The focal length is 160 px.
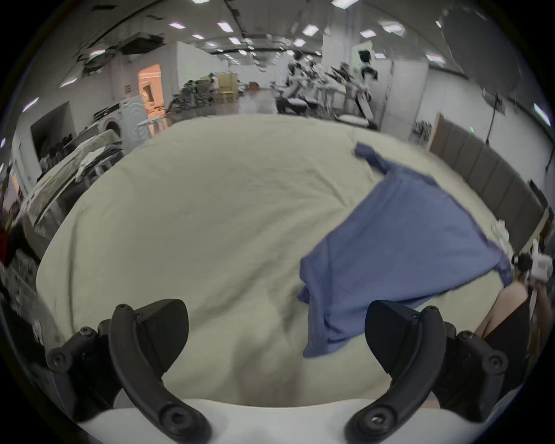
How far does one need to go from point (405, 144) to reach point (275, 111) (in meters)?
3.878

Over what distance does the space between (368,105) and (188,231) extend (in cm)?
305.8

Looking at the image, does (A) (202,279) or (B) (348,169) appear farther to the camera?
(B) (348,169)

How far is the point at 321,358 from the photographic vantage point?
0.115 meters

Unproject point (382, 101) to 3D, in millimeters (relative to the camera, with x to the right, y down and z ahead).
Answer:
(2217, -2572, 2364)

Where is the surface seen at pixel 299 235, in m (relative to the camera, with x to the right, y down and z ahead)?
(0.029, 0.017, 0.216)

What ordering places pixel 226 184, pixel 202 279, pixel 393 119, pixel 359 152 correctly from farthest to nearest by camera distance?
pixel 393 119
pixel 359 152
pixel 226 184
pixel 202 279

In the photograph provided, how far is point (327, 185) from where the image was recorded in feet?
0.997

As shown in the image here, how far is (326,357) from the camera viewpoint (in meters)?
0.116

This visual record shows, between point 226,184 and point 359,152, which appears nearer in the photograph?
point 226,184

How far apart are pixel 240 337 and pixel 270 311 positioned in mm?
40

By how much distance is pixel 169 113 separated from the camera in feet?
14.380

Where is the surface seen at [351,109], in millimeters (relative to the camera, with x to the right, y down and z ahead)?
(2147, -3267, 3707)

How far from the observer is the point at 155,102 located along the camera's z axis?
187.05 inches

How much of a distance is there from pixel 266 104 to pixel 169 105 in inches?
144.51

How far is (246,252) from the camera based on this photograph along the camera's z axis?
0.632ft

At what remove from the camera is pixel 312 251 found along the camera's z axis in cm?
19.1

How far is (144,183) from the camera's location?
29.3 cm

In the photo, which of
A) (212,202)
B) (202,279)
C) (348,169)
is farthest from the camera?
(348,169)

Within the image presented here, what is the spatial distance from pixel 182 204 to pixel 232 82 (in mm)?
8120

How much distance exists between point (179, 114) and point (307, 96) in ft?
14.223

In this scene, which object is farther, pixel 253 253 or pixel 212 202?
pixel 212 202

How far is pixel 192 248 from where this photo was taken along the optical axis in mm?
190
